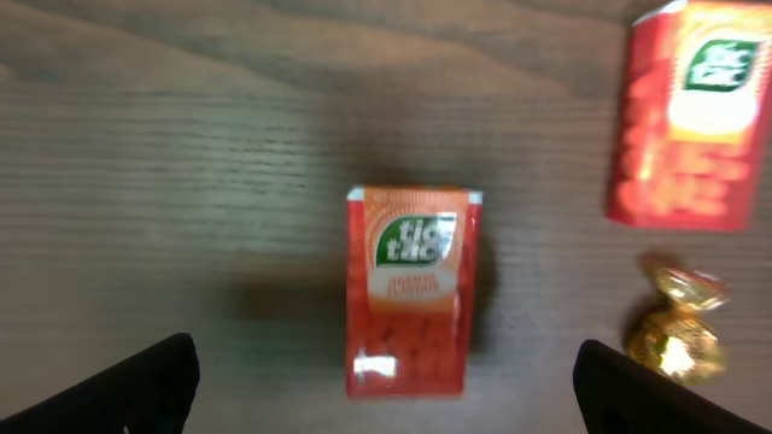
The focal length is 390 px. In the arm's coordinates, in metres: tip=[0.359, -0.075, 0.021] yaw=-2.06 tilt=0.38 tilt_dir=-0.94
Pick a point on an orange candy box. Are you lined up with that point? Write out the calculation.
Orange candy box: pixel (410, 289)
Spot straight below the gripper: (373, 340)
Offset right in the image ≈ 0.010 m
Offset up in the image ≈ 0.015 m
Image right, in the arm's axes = (cos(yaw), sin(yaw)) = (cos(-2.06), sin(-2.06)) = (-0.470, -0.883)
Image up, in the arm's axes = (-sin(yaw), cos(yaw)) = (0.883, -0.470)
Move = offset right × image right + offset up × image up = 0.010 × (-0.470, -0.883) + 0.015 × (0.883, -0.470) = (0.009, -0.016) m
Goal = tip + move = (0.359, -0.075) + (0.009, -0.016) = (0.368, -0.091) m
Length of the move = √(0.009² + (-0.016)²) = 0.018 m
Lined up (within 0.02 m)? 0.018 < 0.02, so yes
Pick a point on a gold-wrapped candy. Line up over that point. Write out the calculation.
Gold-wrapped candy: pixel (682, 326)
Spot straight below the gripper: (373, 340)
Offset right in the image ≈ 0.100 m
Offset up in the image ≈ -0.002 m
Image right, in the arm's axes = (cos(yaw), sin(yaw)) = (cos(-2.06), sin(-2.06)) = (-0.470, -0.883)
Image up, in the arm's axes = (-sin(yaw), cos(yaw)) = (0.883, -0.470)
Move = offset right × image right + offset up × image up = 0.100 × (-0.470, -0.883) + (-0.002) × (0.883, -0.470) = (-0.049, -0.087) m
Goal = tip + move = (0.359, -0.075) + (-0.049, -0.087) = (0.310, -0.162) m
Length of the move = √((-0.049)² + (-0.087)²) = 0.100 m
Lined up to begin with (within 0.02 m)? 0.100 ≥ 0.02, so no
